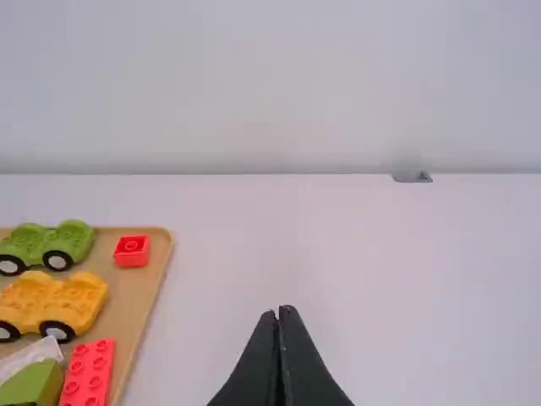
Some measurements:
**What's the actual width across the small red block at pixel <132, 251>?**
39 mm

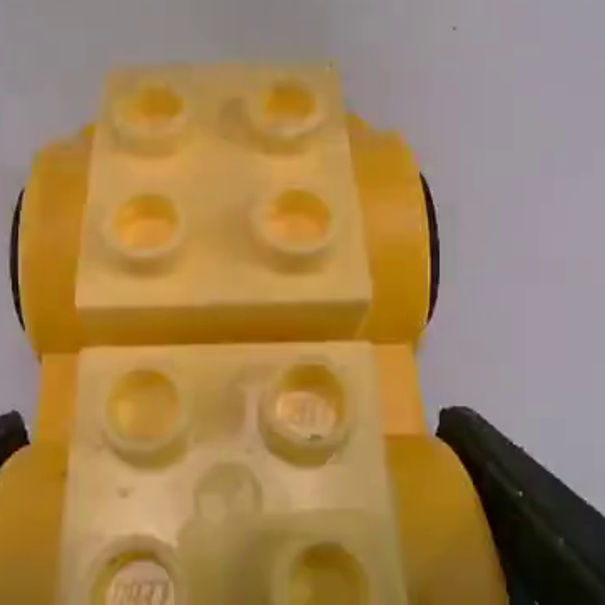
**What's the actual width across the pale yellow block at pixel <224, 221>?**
29 mm

